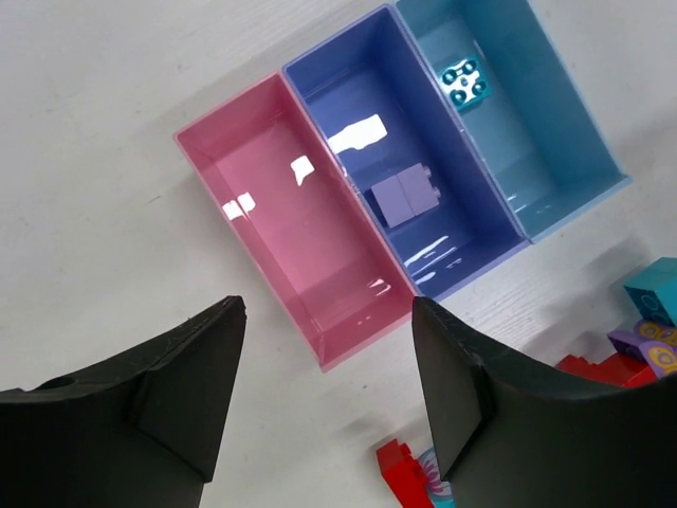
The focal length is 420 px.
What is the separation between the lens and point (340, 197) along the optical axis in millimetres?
309

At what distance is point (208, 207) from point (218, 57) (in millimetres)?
111

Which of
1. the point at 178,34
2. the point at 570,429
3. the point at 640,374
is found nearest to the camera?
the point at 570,429

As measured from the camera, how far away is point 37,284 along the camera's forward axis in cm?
30.9

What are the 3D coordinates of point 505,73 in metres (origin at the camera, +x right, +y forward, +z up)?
(0.119, 0.299, 0.135)

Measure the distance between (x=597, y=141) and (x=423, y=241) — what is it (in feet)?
0.425

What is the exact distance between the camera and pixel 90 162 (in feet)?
0.999

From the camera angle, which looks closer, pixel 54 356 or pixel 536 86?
pixel 536 86

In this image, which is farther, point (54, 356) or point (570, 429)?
point (54, 356)

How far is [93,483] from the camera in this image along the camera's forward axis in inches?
2.56

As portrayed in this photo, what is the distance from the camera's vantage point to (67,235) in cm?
30.7

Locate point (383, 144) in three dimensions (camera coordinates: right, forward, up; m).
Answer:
(0.031, 0.310, 0.087)

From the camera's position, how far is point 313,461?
32.9 cm

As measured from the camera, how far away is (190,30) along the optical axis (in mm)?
301

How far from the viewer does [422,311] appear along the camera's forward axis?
5.14 inches

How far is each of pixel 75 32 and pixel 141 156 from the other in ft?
0.324

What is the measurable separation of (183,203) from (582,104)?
0.277 meters

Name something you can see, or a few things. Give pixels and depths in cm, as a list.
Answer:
- pink bin (286, 222): 31.1 cm
- light blue bin (528, 127): 31.1 cm
- purple brick (401, 198): 28.2 cm
- red brick (402, 471): 28.6 cm
- purple-blue bin (360, 106): 30.8 cm
- teal brick (465, 83): 28.8 cm
